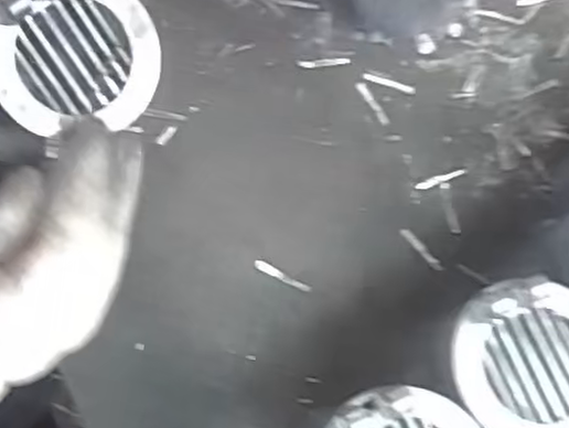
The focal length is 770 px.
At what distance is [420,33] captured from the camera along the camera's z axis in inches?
22.39

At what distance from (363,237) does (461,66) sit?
15.5 cm

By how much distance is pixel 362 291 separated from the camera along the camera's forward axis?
0.505m

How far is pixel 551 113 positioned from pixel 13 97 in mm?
383

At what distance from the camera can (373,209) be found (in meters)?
0.528

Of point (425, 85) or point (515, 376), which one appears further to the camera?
point (425, 85)

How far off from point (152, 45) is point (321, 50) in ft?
0.602

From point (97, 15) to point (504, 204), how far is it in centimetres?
30.6

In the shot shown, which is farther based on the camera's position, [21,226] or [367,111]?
[367,111]

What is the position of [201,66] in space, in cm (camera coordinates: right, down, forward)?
(-5.8, -10.2, 53.6)

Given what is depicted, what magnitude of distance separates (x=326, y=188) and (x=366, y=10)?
0.139m

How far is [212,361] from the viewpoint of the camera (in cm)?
47.5

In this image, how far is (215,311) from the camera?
486mm

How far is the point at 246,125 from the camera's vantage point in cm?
53.3

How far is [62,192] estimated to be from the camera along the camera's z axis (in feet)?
1.099

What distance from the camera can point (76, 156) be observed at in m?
0.344

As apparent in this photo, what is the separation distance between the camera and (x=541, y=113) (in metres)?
0.574

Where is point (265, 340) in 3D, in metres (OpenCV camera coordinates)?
(-0.012, 0.080, 0.486)

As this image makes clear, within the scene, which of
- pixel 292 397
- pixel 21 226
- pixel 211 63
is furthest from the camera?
pixel 211 63

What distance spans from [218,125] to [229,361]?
16.1cm

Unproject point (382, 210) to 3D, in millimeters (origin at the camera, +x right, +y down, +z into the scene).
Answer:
(66, -2, 528)

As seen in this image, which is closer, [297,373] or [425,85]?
[297,373]

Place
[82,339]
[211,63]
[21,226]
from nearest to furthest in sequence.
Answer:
[21,226] < [82,339] < [211,63]
